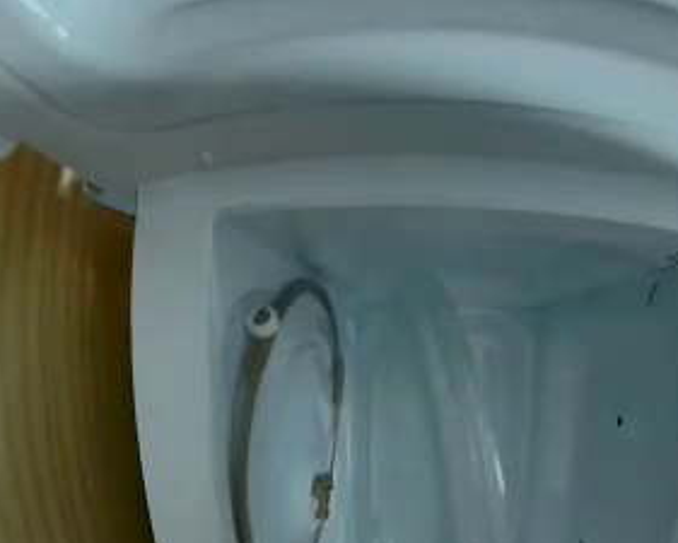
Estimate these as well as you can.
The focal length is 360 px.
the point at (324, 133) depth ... 9.0cm
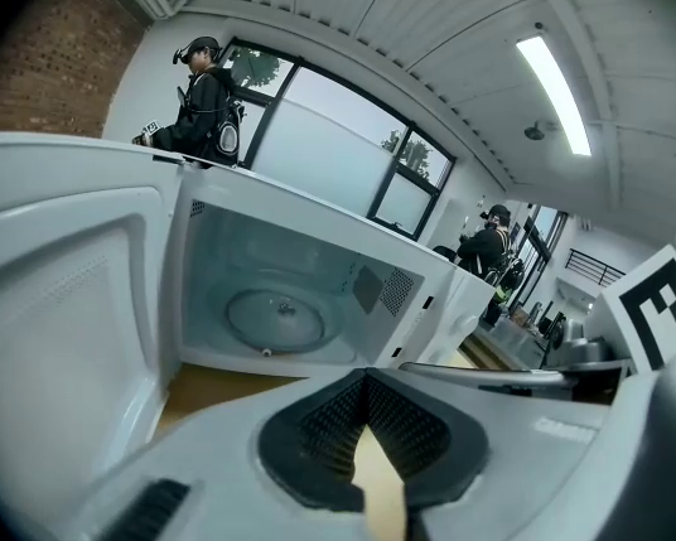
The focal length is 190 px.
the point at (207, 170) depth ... 12.8cm
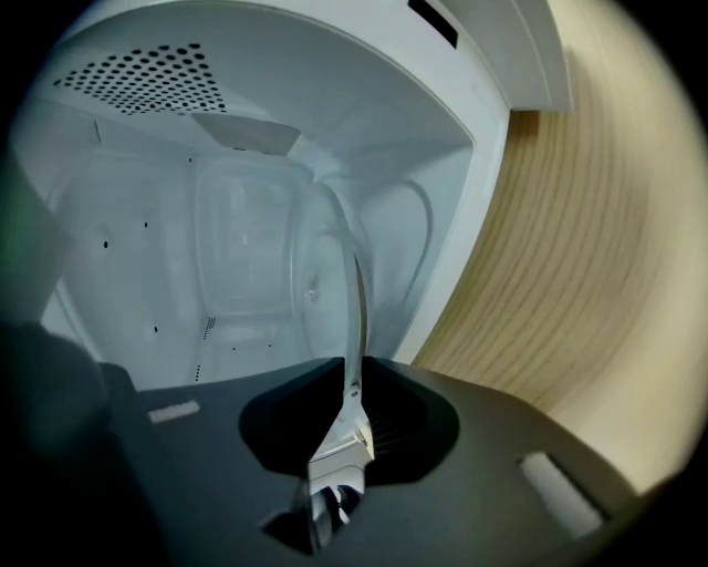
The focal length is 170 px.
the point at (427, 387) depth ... 6.4cm
